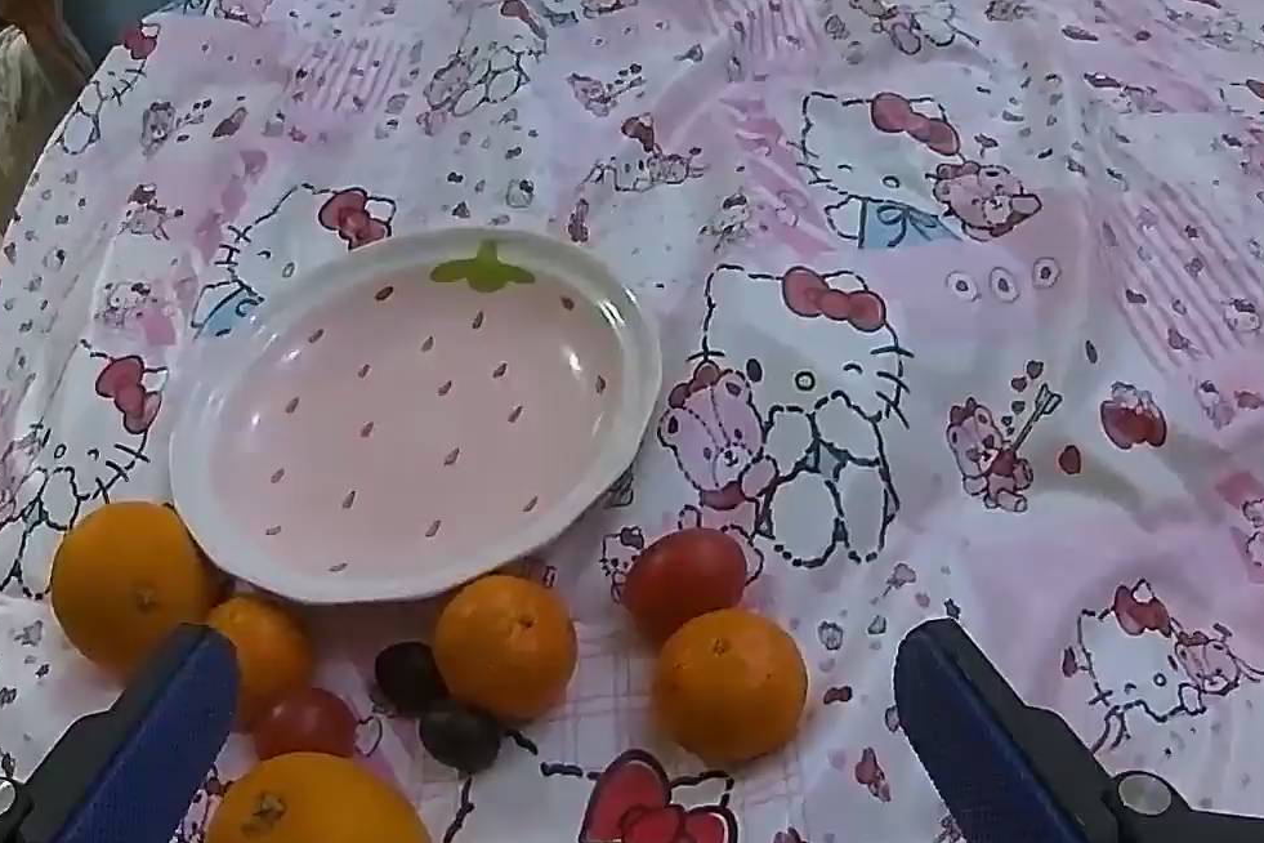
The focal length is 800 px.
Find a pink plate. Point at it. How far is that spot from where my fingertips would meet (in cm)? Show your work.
Where the fingertips would meet: pixel (576, 623), depth ~ 12.9 cm
Pink plate: pixel (418, 414), depth ~ 32.4 cm
Forward = object depth - fingertip depth = 32.4 - 12.9 = 19.5 cm
Right of the fingertips ~ -6.4 cm
Down from the fingertips ~ -3.2 cm
Straight-line distance = sqrt(forward**2 + right**2 + down**2) = sqrt(19.5**2 + (-6.4)**2 + (-3.2)**2) = 20.8 cm
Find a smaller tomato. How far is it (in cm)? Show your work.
Position in the image: (697, 571)
Edges: (628, 609), (741, 549)
Span in pixels = sqrt((741 - 628)**2 + (609 - 549)**2) = 128 px
True span ~ 3.8 cm
Depth = focal length * true span / span in pixels = 800 * 3.8 / 128 = 23.8 cm
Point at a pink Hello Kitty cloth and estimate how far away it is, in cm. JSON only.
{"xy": [1084, 310], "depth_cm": 27.4}
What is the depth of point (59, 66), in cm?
48.1
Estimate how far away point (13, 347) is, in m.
0.412
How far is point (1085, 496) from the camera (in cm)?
23.8
